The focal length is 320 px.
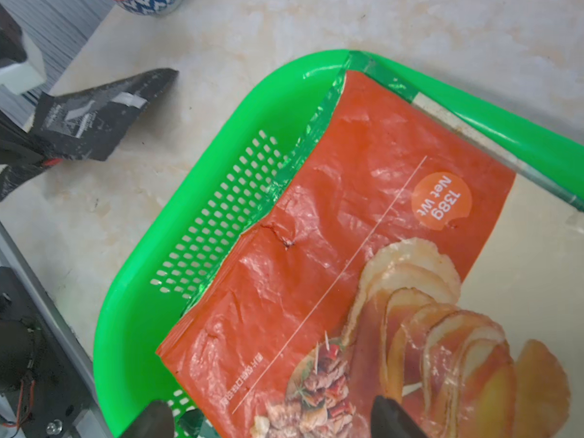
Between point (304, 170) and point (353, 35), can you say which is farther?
point (353, 35)

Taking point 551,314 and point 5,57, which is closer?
point 551,314

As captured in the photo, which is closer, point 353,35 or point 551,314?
point 551,314

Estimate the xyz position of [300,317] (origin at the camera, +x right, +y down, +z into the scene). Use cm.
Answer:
(0.4, 4.9, 17.4)

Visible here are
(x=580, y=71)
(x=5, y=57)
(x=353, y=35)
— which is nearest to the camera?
(x=5, y=57)

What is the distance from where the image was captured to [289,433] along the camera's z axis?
0.160 metres

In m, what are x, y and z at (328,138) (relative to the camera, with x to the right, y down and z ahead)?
(0.019, -0.041, 0.182)

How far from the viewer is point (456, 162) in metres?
0.164

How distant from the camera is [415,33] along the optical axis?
0.297 m

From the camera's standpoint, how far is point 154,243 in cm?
20.8

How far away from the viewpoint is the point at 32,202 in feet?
1.231

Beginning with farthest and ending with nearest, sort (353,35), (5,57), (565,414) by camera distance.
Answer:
(353,35), (5,57), (565,414)

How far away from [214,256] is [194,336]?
0.069 meters

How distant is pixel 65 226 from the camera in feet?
1.162

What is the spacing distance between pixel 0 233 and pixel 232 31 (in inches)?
14.09

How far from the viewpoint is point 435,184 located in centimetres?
16.5

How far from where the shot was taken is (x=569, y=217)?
0.151 metres

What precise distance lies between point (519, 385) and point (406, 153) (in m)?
0.107

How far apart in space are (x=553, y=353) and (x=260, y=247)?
0.456 ft

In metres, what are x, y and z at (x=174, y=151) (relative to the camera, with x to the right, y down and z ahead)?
(-0.126, -0.067, 0.338)

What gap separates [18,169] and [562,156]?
44.8 cm

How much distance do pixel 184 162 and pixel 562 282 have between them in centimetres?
30.5

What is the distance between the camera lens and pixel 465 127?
0.569 ft
